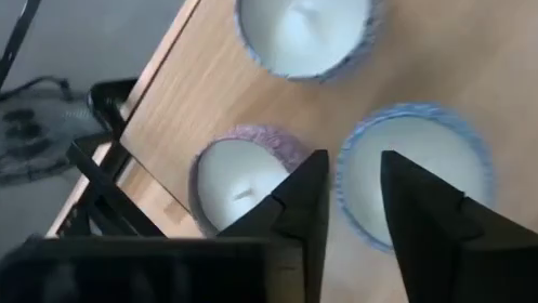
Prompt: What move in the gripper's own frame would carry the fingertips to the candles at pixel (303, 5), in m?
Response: left by 0.018 meters, then up by 0.047 meters, then forward by 0.053 meters

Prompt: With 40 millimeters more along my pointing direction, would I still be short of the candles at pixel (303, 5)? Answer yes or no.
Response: yes

